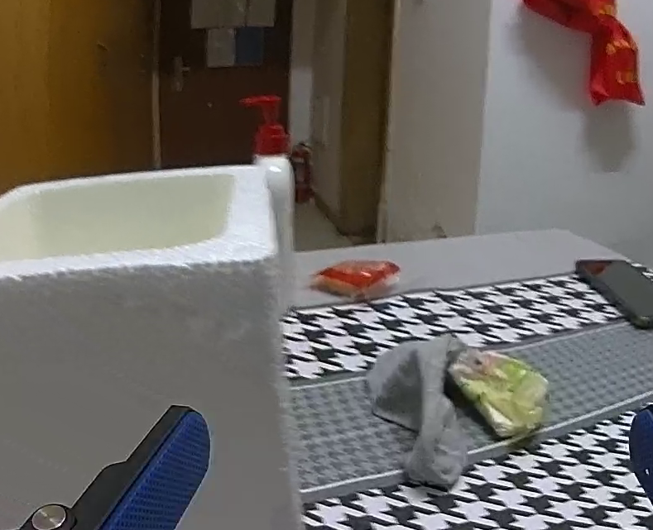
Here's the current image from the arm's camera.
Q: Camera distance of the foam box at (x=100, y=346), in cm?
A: Maybe 16.2 centimeters.
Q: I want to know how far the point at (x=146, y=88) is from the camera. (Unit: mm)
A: Maybe 3214 millimeters.
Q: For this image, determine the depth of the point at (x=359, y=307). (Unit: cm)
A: I'd estimate 49.8 centimeters.
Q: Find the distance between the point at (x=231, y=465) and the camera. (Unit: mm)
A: It's about 187 millimeters away.
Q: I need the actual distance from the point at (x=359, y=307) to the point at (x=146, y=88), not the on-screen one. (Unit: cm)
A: Around 325.4 centimeters, point to point.
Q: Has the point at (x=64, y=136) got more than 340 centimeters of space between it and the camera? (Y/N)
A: N
